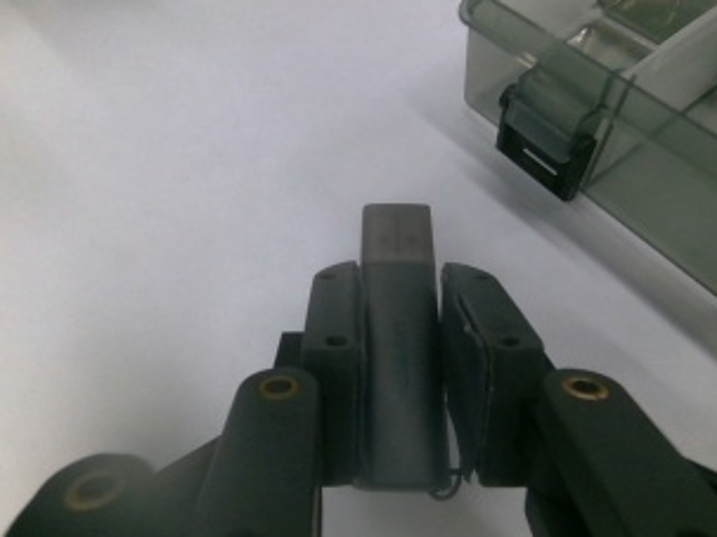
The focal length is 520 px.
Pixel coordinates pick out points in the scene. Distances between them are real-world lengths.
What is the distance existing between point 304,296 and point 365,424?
63 millimetres

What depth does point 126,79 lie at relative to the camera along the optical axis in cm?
19.3

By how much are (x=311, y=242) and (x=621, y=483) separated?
0.110m

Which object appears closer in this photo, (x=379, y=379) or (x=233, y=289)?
(x=379, y=379)

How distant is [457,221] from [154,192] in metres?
0.096

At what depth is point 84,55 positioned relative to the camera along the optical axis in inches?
7.99

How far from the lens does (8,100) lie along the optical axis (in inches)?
7.67

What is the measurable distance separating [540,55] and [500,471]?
95 mm

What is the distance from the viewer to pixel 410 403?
3.31 inches

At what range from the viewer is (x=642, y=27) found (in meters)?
0.169

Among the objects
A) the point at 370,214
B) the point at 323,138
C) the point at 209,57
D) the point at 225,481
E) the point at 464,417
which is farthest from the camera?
the point at 209,57

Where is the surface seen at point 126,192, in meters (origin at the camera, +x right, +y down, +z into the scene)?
(-0.075, -0.025, 0.166)

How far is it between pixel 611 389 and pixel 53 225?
0.165 metres

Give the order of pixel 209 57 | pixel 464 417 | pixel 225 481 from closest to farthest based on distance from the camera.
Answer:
pixel 225 481 → pixel 464 417 → pixel 209 57

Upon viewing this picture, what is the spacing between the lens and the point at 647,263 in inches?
5.29

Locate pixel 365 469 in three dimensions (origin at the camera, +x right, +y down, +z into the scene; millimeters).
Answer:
(1, 32, 80)

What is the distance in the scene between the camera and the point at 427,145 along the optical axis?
0.162 m

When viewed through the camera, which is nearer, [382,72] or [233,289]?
[233,289]

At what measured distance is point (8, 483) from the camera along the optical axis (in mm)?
126

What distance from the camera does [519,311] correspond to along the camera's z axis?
81mm

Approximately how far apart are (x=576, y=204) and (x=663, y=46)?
44 mm

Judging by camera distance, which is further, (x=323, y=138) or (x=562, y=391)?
(x=323, y=138)

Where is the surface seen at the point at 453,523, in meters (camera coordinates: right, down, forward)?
(0.021, 0.056, 0.111)
